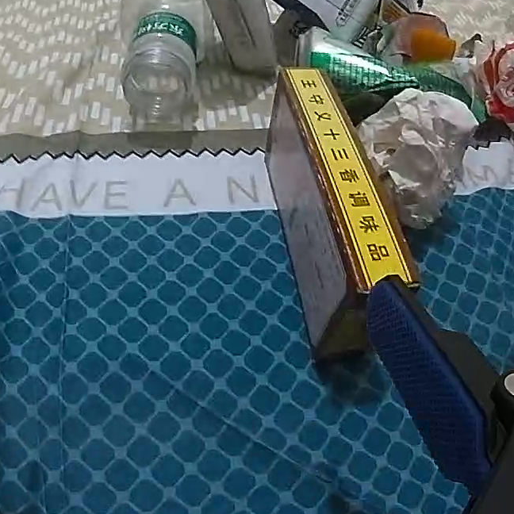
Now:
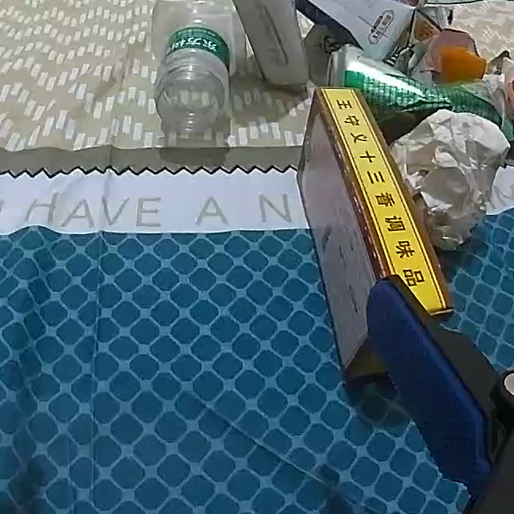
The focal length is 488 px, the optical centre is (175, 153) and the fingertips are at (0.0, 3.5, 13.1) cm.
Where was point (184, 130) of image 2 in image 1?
[151, 114]
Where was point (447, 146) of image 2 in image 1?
[414, 124]
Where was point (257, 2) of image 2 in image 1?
out of view
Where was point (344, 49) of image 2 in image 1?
[311, 31]
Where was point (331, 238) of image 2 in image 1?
[297, 217]
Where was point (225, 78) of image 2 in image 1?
[192, 62]
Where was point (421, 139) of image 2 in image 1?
[388, 118]
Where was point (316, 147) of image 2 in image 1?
[282, 127]
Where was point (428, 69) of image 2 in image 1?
[398, 52]
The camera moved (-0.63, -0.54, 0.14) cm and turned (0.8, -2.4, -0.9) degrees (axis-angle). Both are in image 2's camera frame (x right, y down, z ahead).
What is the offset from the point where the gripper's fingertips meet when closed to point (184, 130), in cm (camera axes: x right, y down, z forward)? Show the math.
Same point in image 1: (151, 114)
Lens distortion: small
Corrected for the turn = (151, 114) rotated by (-0.8, 2.4, 0.9) degrees = (172, 121)
Disparity in x = 172 − 184 = -12 px
Pixels from centre = 172 − 175 = -3 px
Depth = (focal length × move right − pixels from centre × move ahead) / disparity = (488 × (-0.63) − (-3) × 0.14) / (-12) = (-307.44 − (-0.42)) / (-12) = -307.02 / (-12) = 25.6 cm
Right of the camera = (x − centre x) × depth / focal length = (184 − 175) × 25.6 / 488 = 0.5 cm
Down from the camera = (y − centre y) × depth / focal length = (130 − 153) × 25.6 / 488 = -1.2 cm
From the fingertips = (right, down, depth) − fingertips = (0.5, -1.2, 25.6) − (0.0, 3.5, 13.1) = (0.5, -4.7, 12.5) cm
If I closed now, would that point be between the fingertips? no
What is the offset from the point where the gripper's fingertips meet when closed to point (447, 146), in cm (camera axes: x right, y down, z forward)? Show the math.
Same point in image 1: (414, 124)
Lens distortion: too large to triangulate
Depth ≈ 19.7 cm
Right of the camera ≈ 12.3 cm
Down from the camera ≈ -0.3 cm
From the fingertips = (right, down, depth) − fingertips = (12.3, -0.3, 19.7) − (0.0, 3.5, 13.1) = (12.3, -3.8, 6.6) cm
If I closed now, would that point be between the fingertips? no
